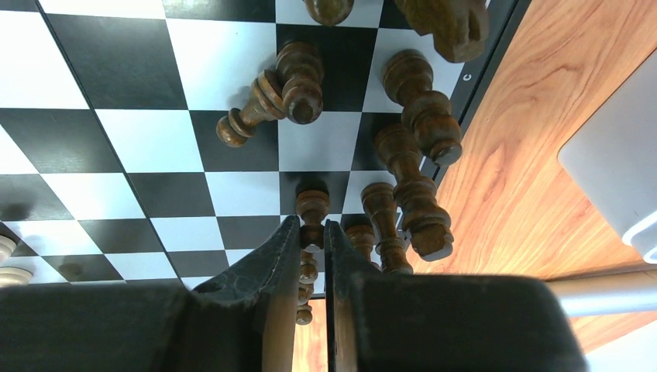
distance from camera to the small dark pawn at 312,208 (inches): 6.0
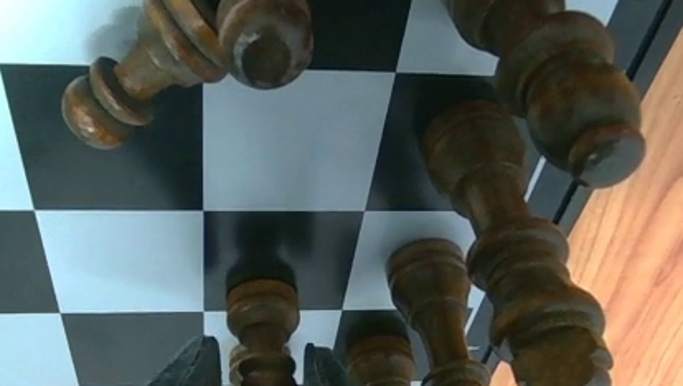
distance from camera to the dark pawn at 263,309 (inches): 5.8
